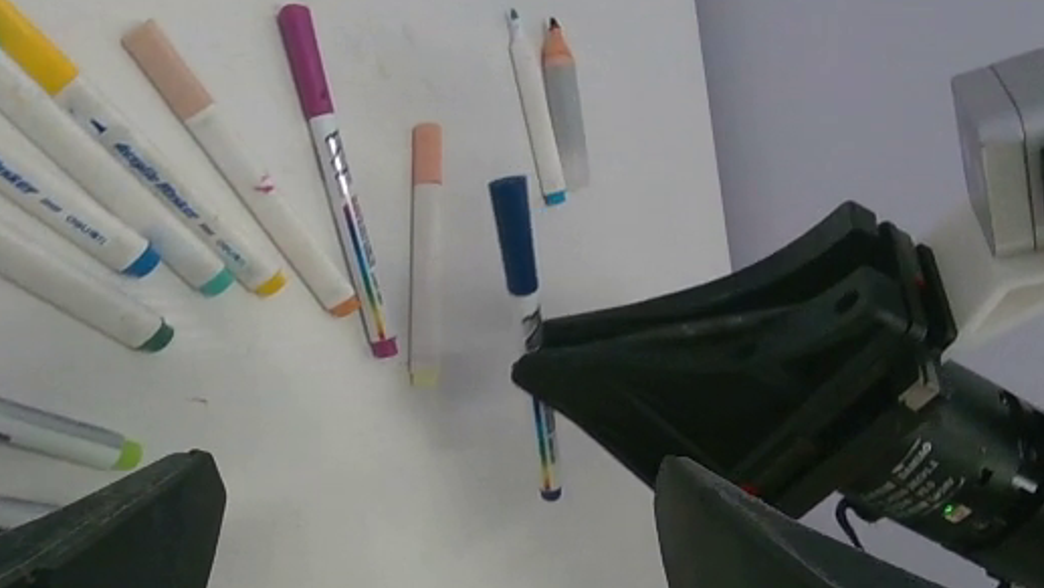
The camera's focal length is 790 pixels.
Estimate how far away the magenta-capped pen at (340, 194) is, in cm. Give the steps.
Physical span ~ 14.0 cm
Endpoints: (290, 4), (383, 355)
Span in pixels = sqrt((383 - 290)**2 + (355 - 4)**2) = 363 px
Depth = focal length * physical span / span in pixels = 790 * 14.0 / 363 = 30.5 cm
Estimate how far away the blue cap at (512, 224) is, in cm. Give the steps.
Physical span ~ 3.7 cm
Endpoints: (507, 179), (521, 293)
Span in pixels = sqrt((521 - 507)**2 + (293 - 179)**2) = 115 px
Depth = focal length * physical span / span in pixels = 790 * 3.7 / 115 = 25.4 cm
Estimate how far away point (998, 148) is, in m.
0.190
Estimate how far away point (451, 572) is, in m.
0.360
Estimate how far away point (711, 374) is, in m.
0.248
